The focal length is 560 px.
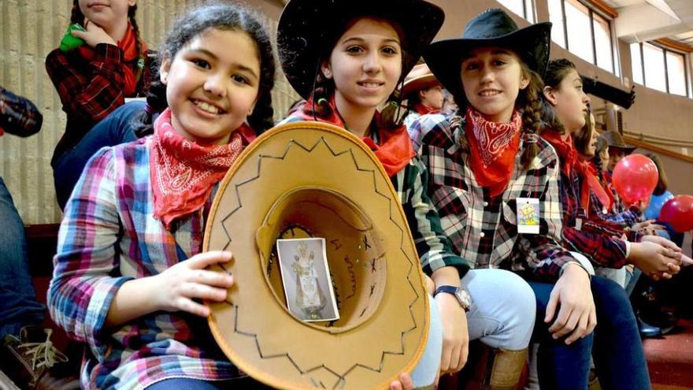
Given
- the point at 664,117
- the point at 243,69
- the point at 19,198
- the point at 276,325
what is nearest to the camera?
the point at 276,325

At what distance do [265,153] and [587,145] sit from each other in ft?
6.28

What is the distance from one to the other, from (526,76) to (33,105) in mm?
1289

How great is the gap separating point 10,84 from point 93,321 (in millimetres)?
1635

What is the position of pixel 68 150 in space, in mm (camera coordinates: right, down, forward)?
(-753, -120, 1520)

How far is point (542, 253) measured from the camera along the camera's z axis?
140cm

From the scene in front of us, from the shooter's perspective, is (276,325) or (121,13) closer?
(276,325)

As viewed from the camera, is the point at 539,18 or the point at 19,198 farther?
the point at 539,18

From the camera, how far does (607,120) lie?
735 centimetres

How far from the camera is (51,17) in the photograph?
2.16m

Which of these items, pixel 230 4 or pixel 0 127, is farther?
pixel 0 127

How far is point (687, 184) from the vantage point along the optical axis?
9023 mm

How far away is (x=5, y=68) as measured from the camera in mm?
2033

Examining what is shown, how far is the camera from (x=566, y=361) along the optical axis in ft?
4.05

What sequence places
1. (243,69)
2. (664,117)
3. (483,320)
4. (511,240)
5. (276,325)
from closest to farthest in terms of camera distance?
(276,325), (243,69), (483,320), (511,240), (664,117)

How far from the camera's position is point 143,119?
1.12 metres

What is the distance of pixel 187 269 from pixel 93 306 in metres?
0.17

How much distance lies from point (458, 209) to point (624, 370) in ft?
1.71

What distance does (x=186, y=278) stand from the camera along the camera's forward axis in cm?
71

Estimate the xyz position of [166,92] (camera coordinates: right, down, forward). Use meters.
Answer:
(-0.32, -0.18, 0.99)

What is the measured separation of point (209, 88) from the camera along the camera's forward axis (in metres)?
0.89

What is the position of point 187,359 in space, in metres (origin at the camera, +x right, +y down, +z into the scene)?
(-0.23, 0.24, 0.81)

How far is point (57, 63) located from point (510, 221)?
1.31m
